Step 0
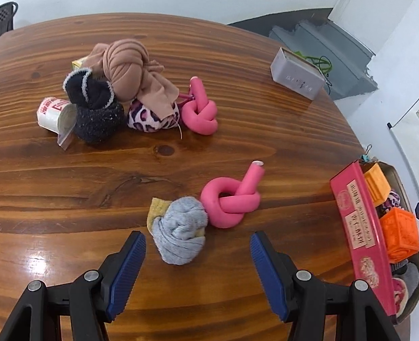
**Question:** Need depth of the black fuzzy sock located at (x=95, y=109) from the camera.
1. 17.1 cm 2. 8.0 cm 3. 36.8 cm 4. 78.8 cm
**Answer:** 1

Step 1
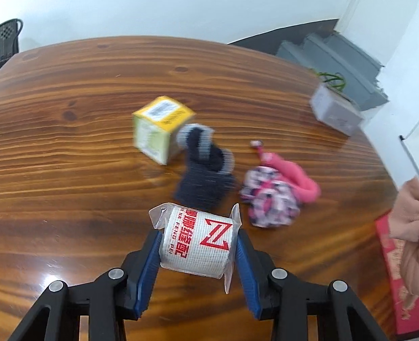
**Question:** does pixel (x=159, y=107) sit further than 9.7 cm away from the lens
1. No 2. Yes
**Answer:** 2

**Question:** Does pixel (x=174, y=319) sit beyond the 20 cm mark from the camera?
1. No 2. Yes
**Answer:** 1

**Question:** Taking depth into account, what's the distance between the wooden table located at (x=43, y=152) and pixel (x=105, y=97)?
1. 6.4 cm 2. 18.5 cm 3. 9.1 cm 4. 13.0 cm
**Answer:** 4

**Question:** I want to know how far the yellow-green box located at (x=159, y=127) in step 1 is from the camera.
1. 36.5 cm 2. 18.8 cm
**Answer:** 2

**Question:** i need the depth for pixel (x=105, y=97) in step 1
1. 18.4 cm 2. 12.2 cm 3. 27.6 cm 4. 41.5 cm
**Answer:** 3

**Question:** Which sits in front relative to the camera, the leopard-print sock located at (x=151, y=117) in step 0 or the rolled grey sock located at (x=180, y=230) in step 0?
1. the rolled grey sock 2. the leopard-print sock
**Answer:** 1

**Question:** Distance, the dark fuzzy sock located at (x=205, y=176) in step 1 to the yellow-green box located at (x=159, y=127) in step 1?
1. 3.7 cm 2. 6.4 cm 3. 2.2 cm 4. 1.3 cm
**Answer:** 2

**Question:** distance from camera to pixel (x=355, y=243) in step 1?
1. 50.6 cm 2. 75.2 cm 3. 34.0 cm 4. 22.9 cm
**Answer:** 4

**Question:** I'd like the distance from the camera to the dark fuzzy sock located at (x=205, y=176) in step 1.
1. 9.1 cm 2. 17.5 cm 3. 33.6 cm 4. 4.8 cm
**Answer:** 2

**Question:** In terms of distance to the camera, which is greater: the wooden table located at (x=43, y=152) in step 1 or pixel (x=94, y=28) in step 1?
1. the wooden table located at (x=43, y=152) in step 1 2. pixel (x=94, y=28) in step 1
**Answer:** 2

